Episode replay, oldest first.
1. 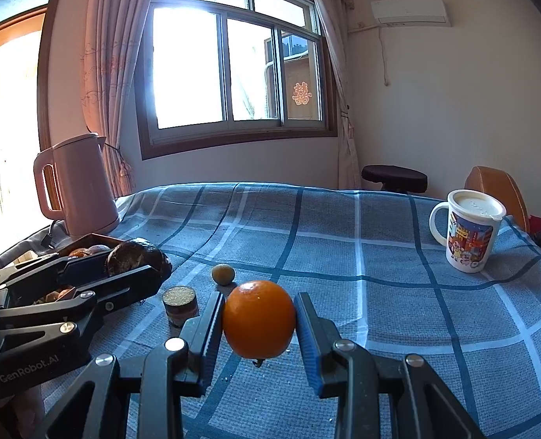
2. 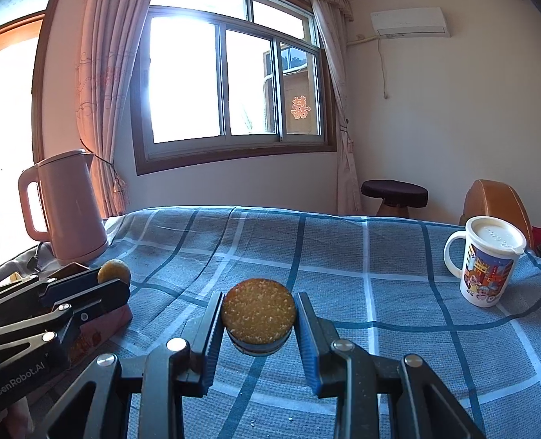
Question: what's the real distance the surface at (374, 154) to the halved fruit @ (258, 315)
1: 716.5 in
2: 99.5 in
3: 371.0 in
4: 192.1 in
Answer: 2: 99.5 in

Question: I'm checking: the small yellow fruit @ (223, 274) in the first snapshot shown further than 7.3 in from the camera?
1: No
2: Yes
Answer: 2: Yes

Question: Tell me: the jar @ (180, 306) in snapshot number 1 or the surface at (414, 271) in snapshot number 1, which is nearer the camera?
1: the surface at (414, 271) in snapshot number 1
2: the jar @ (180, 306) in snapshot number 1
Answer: 2: the jar @ (180, 306) in snapshot number 1

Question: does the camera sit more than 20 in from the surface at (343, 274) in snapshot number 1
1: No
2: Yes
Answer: 1: No

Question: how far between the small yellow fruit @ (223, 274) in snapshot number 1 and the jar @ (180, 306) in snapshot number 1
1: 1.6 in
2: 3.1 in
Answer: 2: 3.1 in

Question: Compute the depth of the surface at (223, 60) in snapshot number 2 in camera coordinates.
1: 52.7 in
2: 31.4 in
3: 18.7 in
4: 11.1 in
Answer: 1: 52.7 in

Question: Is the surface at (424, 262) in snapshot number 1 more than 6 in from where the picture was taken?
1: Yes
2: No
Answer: 1: Yes

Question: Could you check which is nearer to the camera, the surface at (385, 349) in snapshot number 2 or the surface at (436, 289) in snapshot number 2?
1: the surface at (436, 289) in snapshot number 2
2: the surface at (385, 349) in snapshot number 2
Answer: 2: the surface at (385, 349) in snapshot number 2

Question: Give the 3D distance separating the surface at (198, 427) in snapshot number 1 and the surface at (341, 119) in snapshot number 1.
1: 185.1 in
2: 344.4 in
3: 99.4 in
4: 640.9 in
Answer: 3: 99.4 in

